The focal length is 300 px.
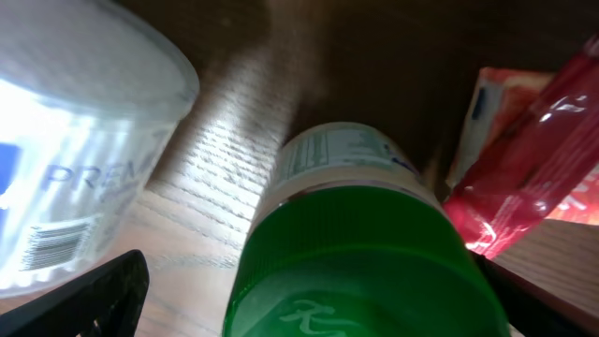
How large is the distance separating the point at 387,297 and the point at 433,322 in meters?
0.012

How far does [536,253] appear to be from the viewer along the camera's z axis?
0.505ft

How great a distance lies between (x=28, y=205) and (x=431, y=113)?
14.1 cm

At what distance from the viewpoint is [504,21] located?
113 millimetres

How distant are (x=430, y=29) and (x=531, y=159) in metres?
0.059

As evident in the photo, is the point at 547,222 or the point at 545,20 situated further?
the point at 547,222

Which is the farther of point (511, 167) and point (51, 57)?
point (511, 167)

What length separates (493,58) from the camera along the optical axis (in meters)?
0.118

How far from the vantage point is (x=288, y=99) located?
0.430 ft

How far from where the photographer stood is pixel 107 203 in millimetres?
94

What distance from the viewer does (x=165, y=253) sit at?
17.2 cm

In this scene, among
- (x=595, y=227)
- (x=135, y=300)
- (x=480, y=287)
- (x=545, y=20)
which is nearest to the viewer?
(x=480, y=287)

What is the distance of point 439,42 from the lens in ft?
0.384

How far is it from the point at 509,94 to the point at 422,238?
2.74 inches

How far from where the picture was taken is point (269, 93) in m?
0.131

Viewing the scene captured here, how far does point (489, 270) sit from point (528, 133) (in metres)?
0.043

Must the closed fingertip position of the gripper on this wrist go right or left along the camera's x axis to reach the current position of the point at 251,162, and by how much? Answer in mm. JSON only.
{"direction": "left", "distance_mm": 21}

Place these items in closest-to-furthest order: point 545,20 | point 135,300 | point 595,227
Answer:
point 135,300
point 545,20
point 595,227

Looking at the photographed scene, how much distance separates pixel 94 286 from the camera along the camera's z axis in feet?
0.243

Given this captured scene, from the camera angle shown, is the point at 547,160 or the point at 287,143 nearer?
the point at 547,160

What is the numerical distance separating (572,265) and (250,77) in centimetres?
18.6

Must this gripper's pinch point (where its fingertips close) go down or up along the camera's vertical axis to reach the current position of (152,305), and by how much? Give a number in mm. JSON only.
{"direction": "down", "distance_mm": 53}

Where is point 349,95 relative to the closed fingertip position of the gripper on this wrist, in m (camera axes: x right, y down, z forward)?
(0.022, -0.065, 0.033)

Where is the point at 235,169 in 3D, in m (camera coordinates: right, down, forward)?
(-0.030, 0.001, 0.147)

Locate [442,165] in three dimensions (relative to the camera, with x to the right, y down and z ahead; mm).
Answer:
(66, -1, 138)

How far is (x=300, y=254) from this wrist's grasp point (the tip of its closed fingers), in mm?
38

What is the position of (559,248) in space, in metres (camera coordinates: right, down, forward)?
(0.132, 0.041, 0.151)
